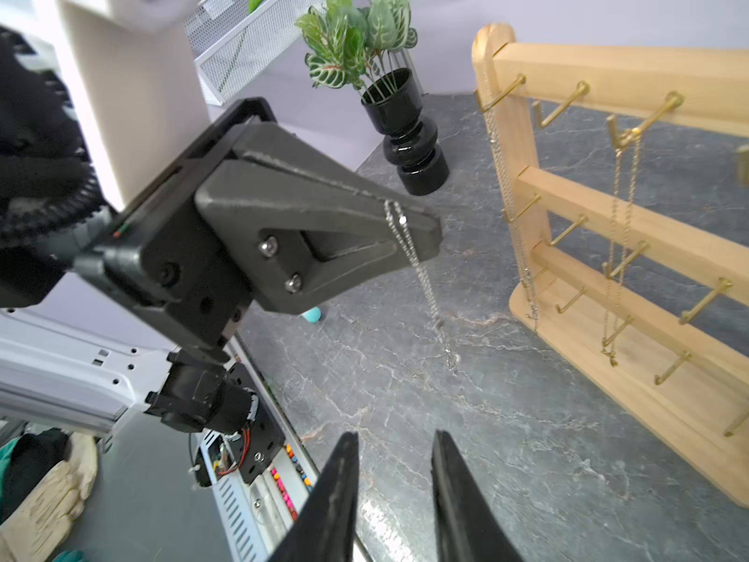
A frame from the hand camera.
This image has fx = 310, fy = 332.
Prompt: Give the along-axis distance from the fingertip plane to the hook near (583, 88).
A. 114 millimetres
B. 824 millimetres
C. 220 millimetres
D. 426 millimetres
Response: A

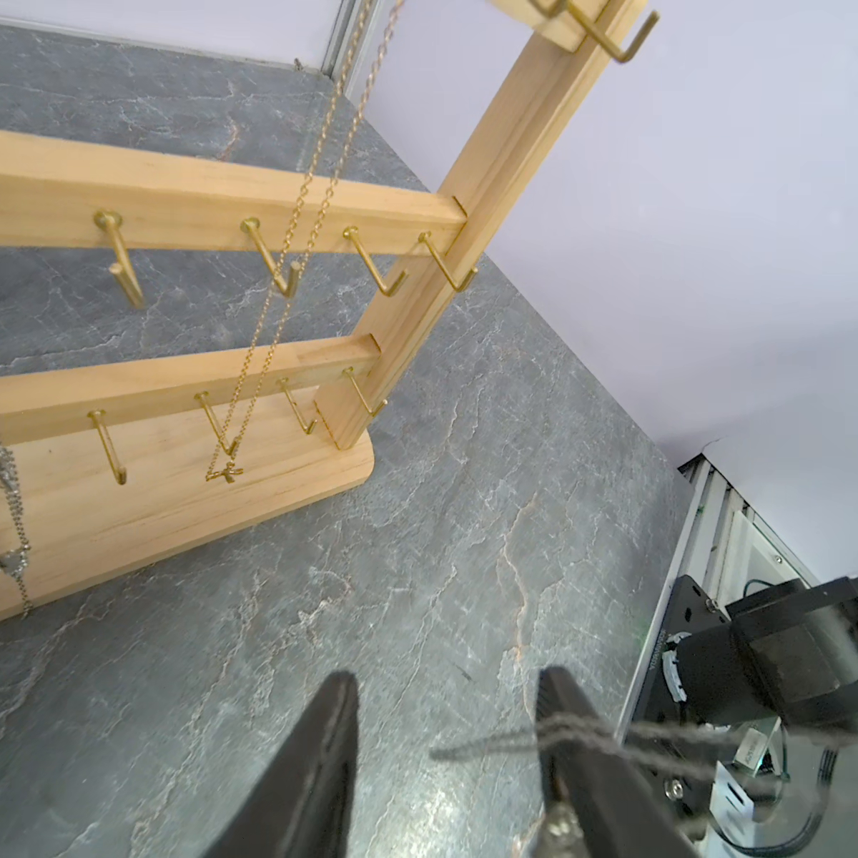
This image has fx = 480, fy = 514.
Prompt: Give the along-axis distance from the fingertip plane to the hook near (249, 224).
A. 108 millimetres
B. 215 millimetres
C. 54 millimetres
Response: A

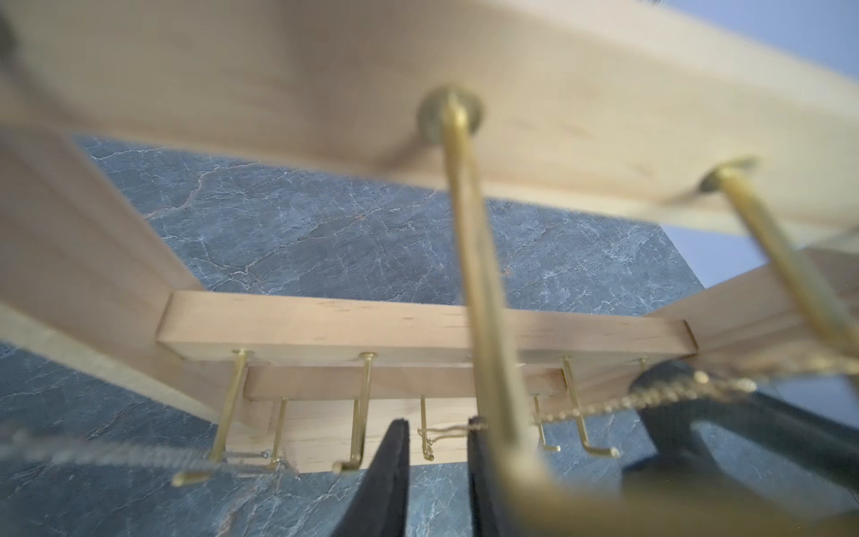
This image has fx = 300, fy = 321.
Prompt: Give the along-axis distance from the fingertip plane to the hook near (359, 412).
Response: 12 millimetres.

